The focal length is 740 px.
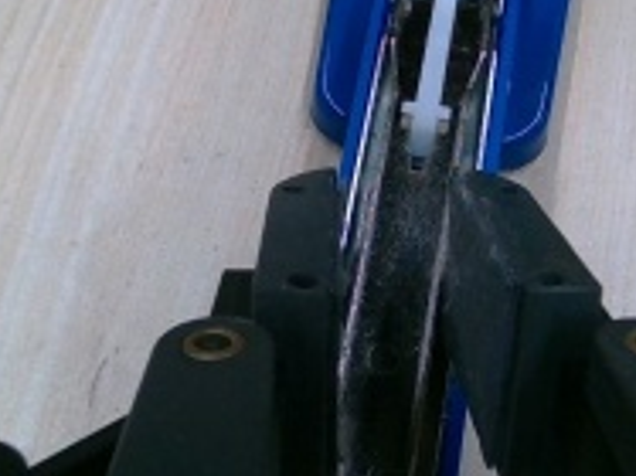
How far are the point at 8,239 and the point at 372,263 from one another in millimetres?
89

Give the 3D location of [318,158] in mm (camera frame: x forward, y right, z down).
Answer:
(157, 0, -17)

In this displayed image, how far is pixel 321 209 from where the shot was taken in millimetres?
96

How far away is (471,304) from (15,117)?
120 millimetres

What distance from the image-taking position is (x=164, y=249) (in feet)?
0.500

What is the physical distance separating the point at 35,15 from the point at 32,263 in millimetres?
63

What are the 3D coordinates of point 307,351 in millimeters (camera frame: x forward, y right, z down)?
(80, -1, 12)

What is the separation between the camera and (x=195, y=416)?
0.211 feet

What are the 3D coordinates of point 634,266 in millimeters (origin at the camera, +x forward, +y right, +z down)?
(144, 63, 6)

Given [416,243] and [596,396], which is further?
[416,243]

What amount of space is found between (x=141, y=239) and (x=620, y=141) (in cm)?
10.3

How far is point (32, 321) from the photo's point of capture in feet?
0.489

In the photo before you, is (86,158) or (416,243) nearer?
(416,243)

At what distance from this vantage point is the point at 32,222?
0.514ft

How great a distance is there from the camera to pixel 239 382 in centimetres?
6.9

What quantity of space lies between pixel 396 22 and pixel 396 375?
59 millimetres

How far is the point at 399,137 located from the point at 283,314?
0.045 metres

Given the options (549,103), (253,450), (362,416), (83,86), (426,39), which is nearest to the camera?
(253,450)

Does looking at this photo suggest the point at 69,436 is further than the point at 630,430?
Yes

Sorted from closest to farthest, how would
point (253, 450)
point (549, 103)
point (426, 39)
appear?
1. point (253, 450)
2. point (426, 39)
3. point (549, 103)

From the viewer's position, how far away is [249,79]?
0.165 m

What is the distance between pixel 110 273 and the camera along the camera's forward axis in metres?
0.152

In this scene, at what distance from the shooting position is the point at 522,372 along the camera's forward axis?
7.8cm
